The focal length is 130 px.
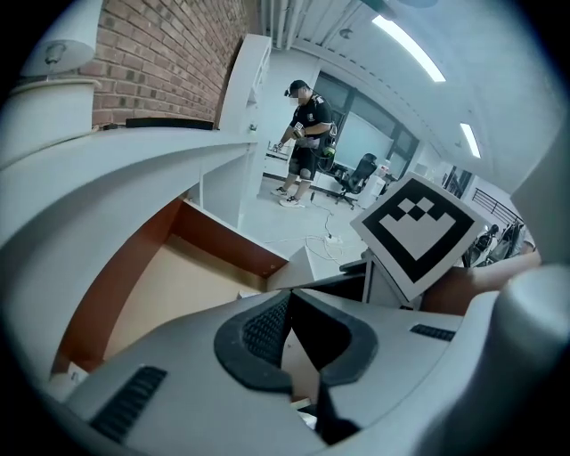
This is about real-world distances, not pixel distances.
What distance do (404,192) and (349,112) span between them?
3584 mm

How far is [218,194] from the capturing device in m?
0.723

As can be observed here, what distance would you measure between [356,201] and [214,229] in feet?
11.815

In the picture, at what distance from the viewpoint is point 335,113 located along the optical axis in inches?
90.79

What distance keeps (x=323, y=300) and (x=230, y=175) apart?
755mm

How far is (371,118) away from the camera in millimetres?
2387

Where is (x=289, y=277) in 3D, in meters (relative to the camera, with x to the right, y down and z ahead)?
(0.006, 0.123, 0.304)

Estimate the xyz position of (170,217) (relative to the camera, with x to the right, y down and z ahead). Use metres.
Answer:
(-0.217, -0.014, 0.204)

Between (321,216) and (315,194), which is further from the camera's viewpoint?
(315,194)

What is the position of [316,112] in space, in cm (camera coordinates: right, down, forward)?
(30.1, -115.4, 112.6)

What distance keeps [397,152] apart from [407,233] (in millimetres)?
4586

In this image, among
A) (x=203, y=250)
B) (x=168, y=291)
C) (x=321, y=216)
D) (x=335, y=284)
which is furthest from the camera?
(x=321, y=216)

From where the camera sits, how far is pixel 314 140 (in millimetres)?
1345

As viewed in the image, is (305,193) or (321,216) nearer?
(321,216)

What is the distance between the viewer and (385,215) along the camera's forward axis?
0.250 feet

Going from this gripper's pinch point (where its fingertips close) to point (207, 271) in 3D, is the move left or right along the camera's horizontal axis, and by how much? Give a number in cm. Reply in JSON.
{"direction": "left", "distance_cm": 18.1}

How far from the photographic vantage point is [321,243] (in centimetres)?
131.8

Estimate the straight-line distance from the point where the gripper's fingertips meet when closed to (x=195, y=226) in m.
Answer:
0.248

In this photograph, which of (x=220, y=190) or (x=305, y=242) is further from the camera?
(x=305, y=242)

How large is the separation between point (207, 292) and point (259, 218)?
1.130 metres

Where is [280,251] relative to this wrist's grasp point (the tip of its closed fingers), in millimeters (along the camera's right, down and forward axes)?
(-57, 157, 941)

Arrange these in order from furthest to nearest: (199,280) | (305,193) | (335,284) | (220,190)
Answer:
1. (305,193)
2. (220,190)
3. (199,280)
4. (335,284)

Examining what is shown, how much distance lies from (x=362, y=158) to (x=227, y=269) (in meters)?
2.719

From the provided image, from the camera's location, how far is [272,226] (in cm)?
129.4

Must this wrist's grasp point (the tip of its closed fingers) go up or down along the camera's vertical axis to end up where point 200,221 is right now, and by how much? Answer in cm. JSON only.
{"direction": "up", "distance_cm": 6.1}

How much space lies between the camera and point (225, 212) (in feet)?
2.597

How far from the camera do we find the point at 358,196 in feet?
10.445
